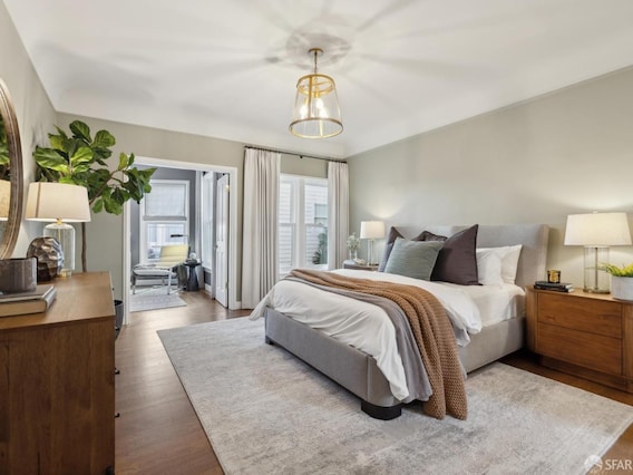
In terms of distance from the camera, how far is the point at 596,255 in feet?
9.21

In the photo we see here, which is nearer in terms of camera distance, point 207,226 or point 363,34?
point 363,34

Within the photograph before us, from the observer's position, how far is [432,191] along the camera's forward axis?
4.32 m

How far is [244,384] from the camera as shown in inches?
96.5

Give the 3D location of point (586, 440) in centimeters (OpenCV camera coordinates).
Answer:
(153, 115, 187)

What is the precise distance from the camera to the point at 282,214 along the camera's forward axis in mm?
5405

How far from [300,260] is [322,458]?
396 cm

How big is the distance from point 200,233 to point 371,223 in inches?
166

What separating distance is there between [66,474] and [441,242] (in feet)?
10.6

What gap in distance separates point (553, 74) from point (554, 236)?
1559 mm

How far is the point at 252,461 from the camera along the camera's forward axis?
165cm

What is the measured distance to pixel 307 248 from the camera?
563 cm

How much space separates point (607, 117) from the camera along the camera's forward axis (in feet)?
9.44

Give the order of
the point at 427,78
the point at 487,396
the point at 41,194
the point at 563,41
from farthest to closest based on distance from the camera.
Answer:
1. the point at 427,78
2. the point at 563,41
3. the point at 487,396
4. the point at 41,194

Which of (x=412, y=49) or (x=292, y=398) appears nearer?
(x=292, y=398)

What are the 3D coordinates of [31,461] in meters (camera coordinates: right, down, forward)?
(-0.91, 0.71, 0.97)

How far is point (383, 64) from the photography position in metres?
3.06

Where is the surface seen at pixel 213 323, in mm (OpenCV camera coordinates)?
(-1320, 1100, 3989)

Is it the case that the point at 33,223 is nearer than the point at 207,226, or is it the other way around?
the point at 33,223

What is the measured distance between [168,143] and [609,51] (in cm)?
471

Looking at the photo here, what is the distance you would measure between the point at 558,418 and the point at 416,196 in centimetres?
300

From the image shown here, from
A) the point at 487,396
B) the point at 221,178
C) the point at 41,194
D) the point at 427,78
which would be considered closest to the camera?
the point at 41,194

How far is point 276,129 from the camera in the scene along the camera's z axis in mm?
4930
